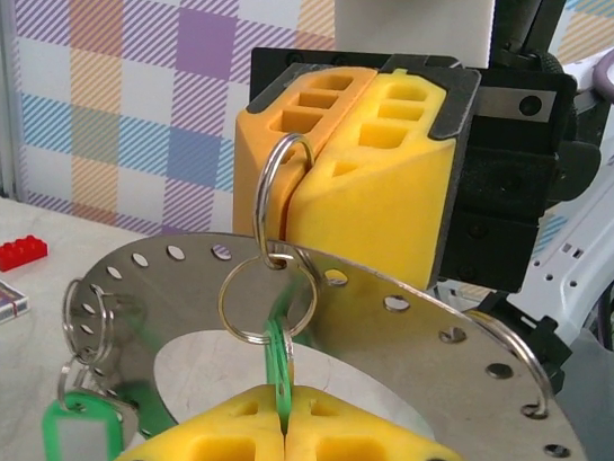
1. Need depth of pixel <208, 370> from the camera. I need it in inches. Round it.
18 in
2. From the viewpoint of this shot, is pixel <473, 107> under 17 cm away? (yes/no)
yes
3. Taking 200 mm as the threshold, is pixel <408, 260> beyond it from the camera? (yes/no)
no
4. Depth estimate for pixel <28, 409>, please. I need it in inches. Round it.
14 in
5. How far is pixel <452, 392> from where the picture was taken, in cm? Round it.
9 cm
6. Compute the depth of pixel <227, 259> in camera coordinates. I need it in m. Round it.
0.09 m
